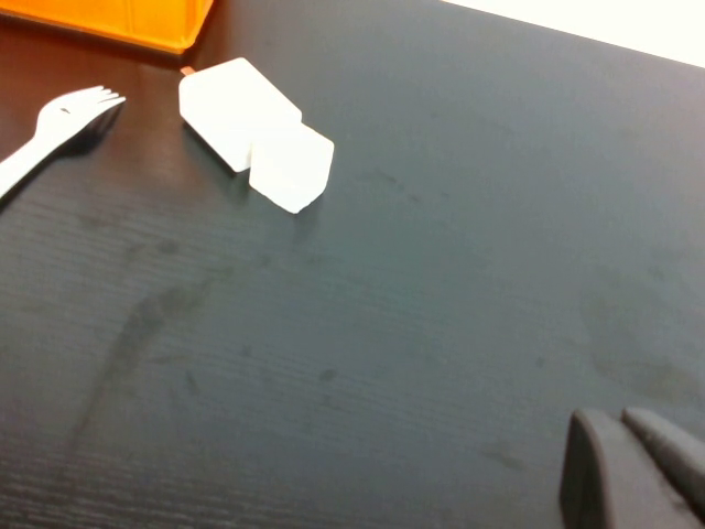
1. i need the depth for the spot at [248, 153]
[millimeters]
352 millimeters.
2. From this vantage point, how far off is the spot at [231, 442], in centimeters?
27.2 centimeters.
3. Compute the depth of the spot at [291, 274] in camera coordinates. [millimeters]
328 millimeters.
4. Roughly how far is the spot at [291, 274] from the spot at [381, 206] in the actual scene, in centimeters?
7.2 centimeters.
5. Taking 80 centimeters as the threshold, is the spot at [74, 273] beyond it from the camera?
No.
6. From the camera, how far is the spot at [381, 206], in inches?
14.5 inches.
